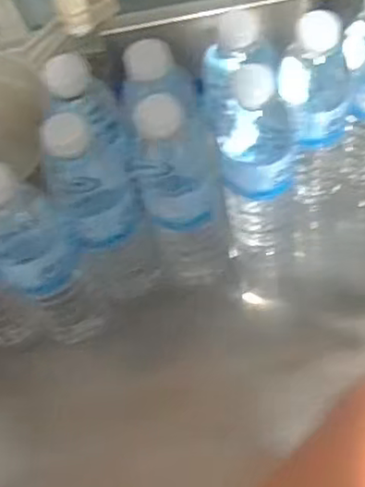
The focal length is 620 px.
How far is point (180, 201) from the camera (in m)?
0.50
